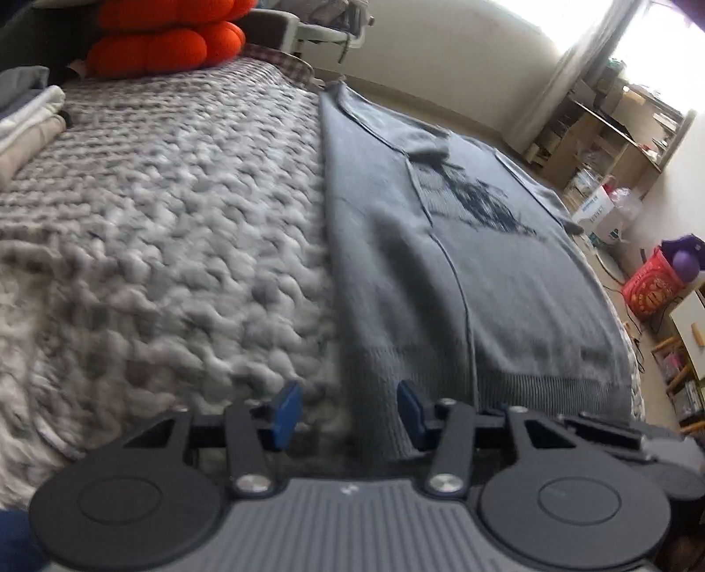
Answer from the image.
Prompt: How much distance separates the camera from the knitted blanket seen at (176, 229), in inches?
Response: The distance between the lens and the knitted blanket seen at (176, 229) is 8 in.

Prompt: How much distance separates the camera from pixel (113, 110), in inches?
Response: The distance between the lens and pixel (113, 110) is 13 in.

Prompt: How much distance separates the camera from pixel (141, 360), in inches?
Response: The distance between the lens and pixel (141, 360) is 6 in.

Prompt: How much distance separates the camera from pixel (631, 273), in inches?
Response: The distance between the lens and pixel (631, 273) is 58 in.

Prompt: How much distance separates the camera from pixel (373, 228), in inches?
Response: The distance between the lens and pixel (373, 228) is 10 in.

